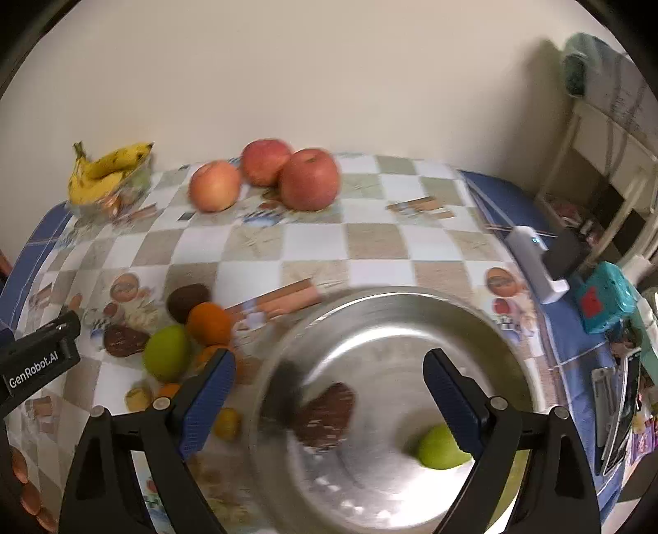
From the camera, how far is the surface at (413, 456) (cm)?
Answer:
Approximately 15.6 cm.
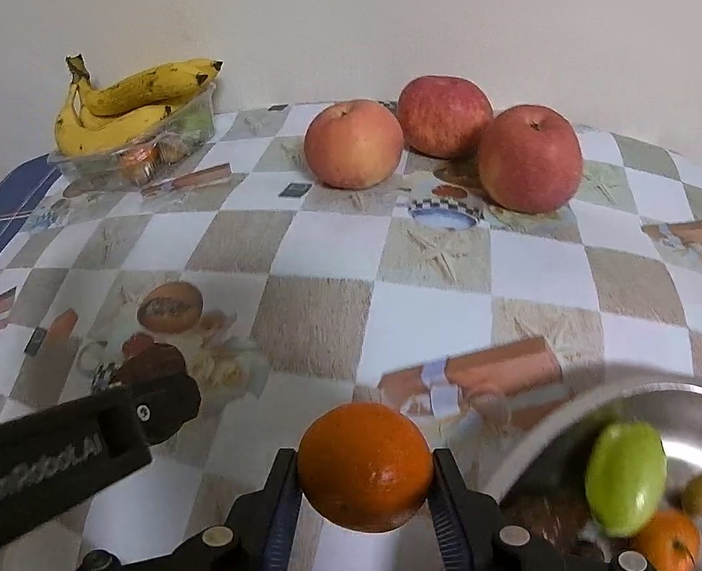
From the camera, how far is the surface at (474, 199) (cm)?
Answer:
Approximately 28.8 cm.
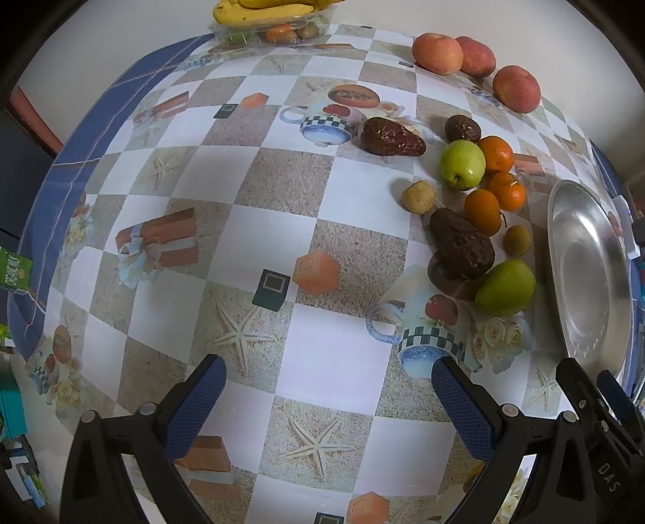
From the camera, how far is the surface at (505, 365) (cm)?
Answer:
Approximately 15.1 cm.
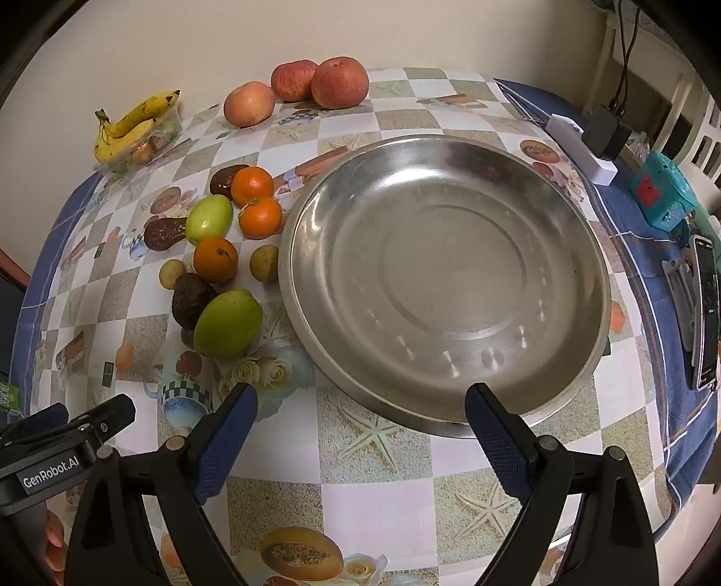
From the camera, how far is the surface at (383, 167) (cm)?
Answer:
Approximately 21.4 cm.
